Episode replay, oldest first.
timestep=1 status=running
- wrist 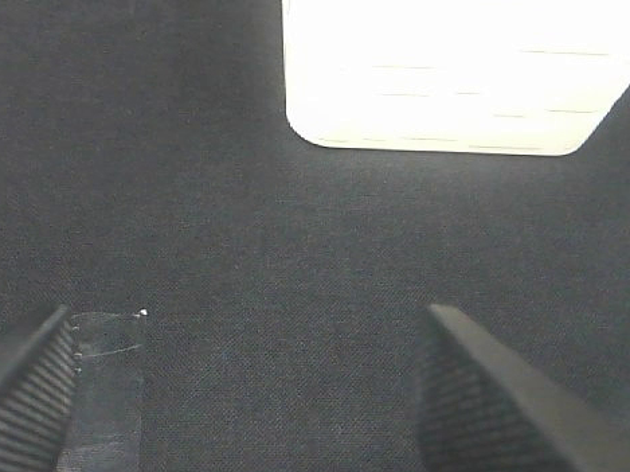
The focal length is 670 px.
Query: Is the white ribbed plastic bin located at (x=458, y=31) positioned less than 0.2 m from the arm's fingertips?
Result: No
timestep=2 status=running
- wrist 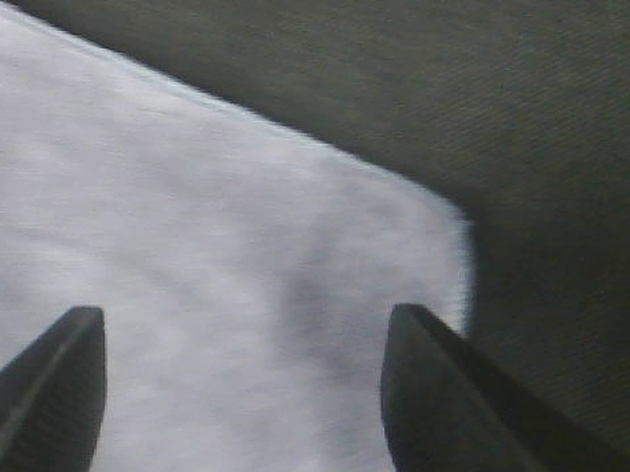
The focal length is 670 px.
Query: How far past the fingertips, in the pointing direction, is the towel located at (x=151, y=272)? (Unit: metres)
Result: 0.086 m
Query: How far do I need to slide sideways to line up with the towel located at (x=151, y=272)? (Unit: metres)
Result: 0.027 m to the left
